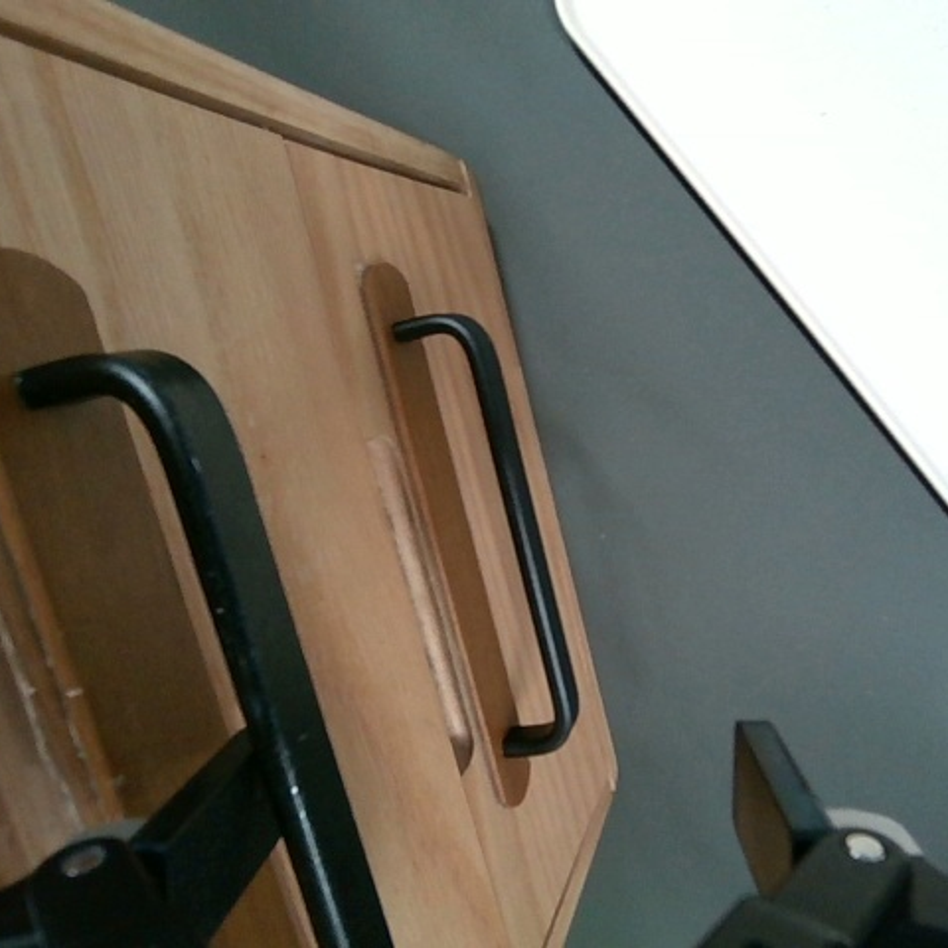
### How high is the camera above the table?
About 14.9 in

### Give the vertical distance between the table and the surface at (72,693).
About 11.4 in

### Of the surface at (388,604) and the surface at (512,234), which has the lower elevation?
The surface at (512,234)

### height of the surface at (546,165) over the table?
About 0.0 in

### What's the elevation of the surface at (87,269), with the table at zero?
About 10.0 in

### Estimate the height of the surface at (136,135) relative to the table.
About 9.0 in

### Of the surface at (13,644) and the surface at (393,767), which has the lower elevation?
The surface at (393,767)

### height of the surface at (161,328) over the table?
About 9.4 in

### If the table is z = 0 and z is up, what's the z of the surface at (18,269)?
About 10.6 in

